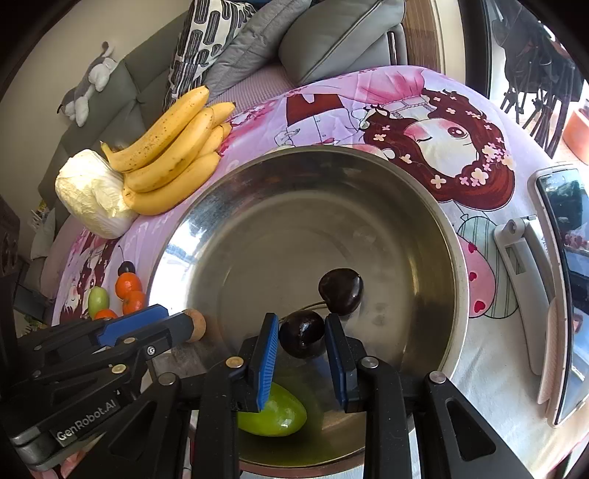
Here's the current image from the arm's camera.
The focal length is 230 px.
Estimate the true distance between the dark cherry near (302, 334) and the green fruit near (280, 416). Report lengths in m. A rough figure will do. 0.05 m
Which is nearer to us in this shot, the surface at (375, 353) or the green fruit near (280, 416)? That's the green fruit near (280, 416).
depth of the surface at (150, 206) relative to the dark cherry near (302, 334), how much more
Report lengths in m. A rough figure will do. That's about 0.15 m.
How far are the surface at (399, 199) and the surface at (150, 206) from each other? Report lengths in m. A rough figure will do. I'd say 0.31 m.
